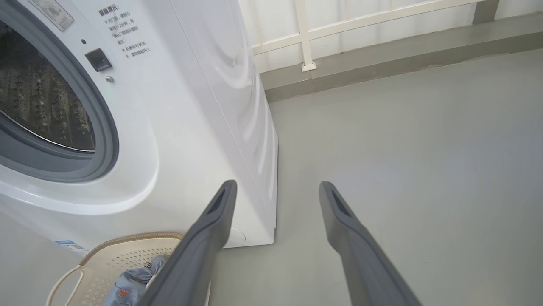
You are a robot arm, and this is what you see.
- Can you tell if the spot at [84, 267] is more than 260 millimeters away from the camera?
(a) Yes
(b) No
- a
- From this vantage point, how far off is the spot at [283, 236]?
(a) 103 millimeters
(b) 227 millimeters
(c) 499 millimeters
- c
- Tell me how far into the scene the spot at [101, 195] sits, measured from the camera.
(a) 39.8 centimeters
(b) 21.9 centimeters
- a
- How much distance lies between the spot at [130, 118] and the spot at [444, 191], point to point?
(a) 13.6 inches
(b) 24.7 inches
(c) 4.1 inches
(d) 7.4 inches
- b
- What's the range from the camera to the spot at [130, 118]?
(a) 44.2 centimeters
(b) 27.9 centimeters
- b
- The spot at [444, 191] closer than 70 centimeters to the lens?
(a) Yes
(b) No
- a
